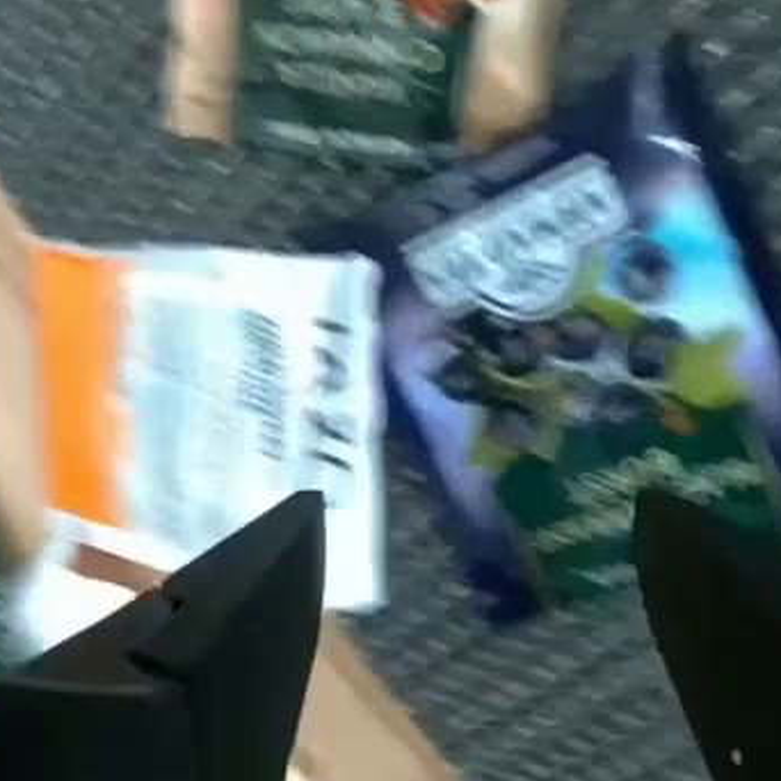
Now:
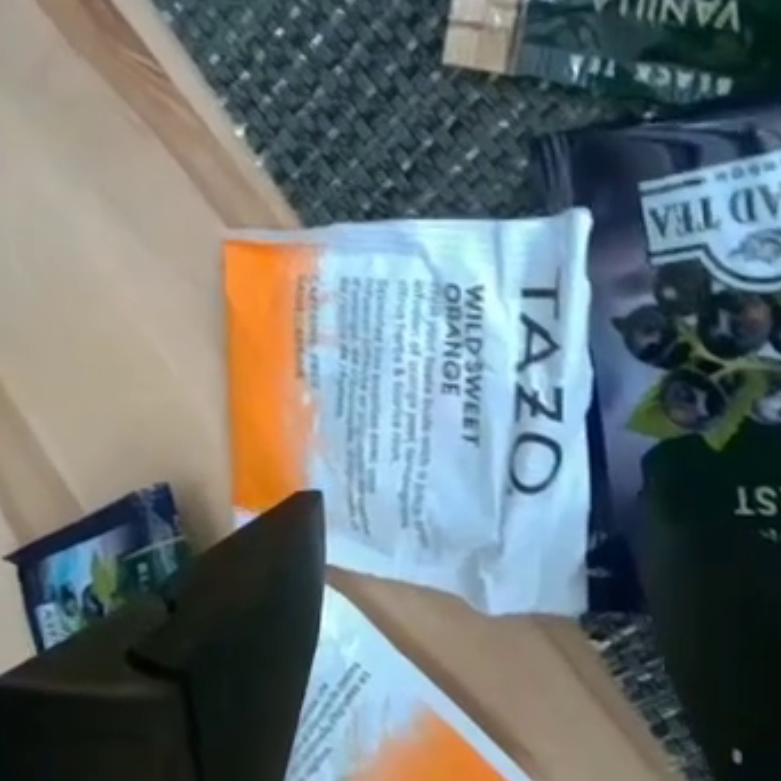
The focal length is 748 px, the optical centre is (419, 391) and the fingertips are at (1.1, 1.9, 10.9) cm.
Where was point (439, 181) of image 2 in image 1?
[176, 220]
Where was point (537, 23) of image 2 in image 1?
[249, 99]
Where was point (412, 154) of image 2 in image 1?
[149, 196]
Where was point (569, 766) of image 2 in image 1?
[346, 771]
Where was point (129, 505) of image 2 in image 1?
out of view
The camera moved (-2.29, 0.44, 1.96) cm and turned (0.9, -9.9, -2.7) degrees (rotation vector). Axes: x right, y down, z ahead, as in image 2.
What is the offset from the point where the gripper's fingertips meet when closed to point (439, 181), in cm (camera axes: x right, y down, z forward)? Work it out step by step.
In image 1: (176, 220)
Lens distortion: small
Corrected for the turn = (176, 220) rotated by (-0.9, 9.9, 2.7) degrees = (321, 231)
Shift in x = 321 - 439 = -118 px
Pixels from centre = 321 - 419 = -98 px
Depth = (focal length * move right - pixels from centre * move ahead) / shift = (748 * (-2.29) - (-98) * 1.96) / (-118) = (-1712.92 - (-192.08)) / (-118) = -1520.84 / (-118) = 12.9 cm
Right of the camera = (x - centre x) * depth / focal length = (439 - 419) * 12.9 / 748 = 0.3 cm
Down from the camera = (y - centre y) * depth / focal length = (181 - 391) * 12.9 / 748 = -3.6 cm
From the fingertips = (right, down, depth) - fingertips = (0.3, -3.6, 12.9) - (1.1, 1.9, 10.9) = (-0.8, -5.5, 2.0) cm
Is that point where the fingertips would close? no
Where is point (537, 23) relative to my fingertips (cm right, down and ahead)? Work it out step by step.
In image 1: (249, 99)
Lens distortion: small
Corrected for the turn = (249, 99) rotated by (-0.9, 9.9, 2.7) degrees = (395, 114)
Shift in x = 395 - 537 = -142 px
Pixels from centre = 395 - 419 = -24 px
Depth = (focal length * move right - pixels from centre * move ahead) / shift = (748 * (-2.29) - (-24) * 1.96) / (-142) = (-1712.92 - (-47.04)) / (-142) = -1665.88 / (-142) = 11.7 cm
Right of the camera = (x - centre x) * depth / focal length = (537 - 419) * 11.7 / 748 = 1.8 cm
Down from the camera = (y - centre y) * depth / focal length = (23 - 391) * 11.7 / 748 = -5.8 cm
From the fingertips = (right, down, depth) - fingertips = (1.8, -5.8, 11.7) - (1.1, 1.9, 10.9) = (0.7, -7.7, 0.8) cm
Is that point where the fingertips would close? no
